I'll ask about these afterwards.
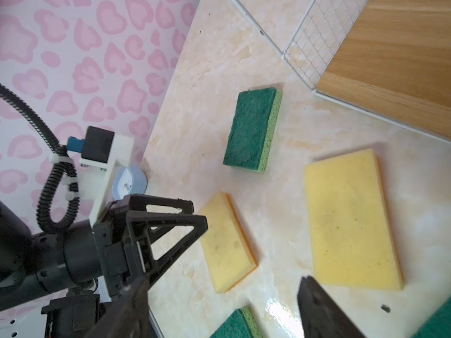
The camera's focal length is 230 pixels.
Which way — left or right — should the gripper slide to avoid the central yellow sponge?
left
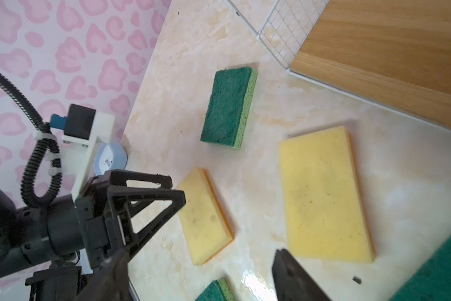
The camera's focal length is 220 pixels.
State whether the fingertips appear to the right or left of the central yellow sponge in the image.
left
